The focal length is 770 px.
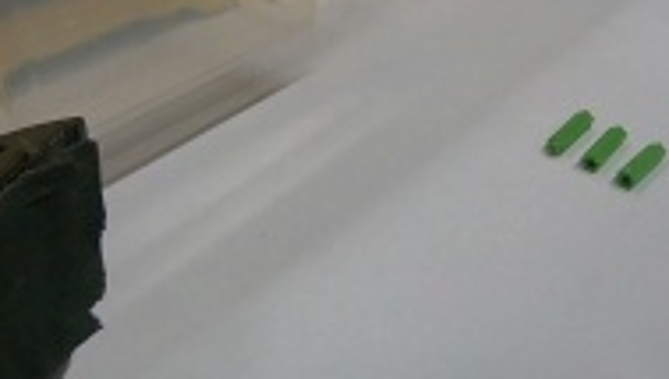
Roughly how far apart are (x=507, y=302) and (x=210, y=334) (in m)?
0.076

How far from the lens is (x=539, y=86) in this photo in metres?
0.290

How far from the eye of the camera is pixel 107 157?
236mm

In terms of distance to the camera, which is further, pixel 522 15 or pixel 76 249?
pixel 522 15

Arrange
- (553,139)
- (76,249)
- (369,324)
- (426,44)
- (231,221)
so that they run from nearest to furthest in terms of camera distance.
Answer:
(76,249)
(369,324)
(231,221)
(553,139)
(426,44)

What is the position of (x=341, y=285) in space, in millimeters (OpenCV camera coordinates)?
(2, 25, 207)

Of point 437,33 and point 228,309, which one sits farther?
point 437,33

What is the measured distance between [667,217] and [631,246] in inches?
0.78

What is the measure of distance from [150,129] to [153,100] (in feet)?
0.044

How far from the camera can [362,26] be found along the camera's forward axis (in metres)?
0.329

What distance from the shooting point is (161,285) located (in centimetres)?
20.8

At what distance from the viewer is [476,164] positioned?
0.249m

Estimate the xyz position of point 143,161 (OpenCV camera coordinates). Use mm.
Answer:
(-60, -9, 251)

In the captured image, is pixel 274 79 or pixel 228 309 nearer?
pixel 228 309

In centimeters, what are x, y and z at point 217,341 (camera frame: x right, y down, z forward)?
(-2.8, 3.6, 19.2)

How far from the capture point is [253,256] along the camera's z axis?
0.709 ft

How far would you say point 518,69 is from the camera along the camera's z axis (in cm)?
30.0

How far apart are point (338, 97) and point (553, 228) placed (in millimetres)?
98

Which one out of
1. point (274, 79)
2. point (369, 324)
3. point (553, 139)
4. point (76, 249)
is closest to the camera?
point (76, 249)

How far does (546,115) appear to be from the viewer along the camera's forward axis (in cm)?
27.3

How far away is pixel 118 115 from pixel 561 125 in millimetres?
149

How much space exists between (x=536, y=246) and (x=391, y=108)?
8.3 centimetres

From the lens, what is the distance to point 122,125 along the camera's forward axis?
23.3 cm
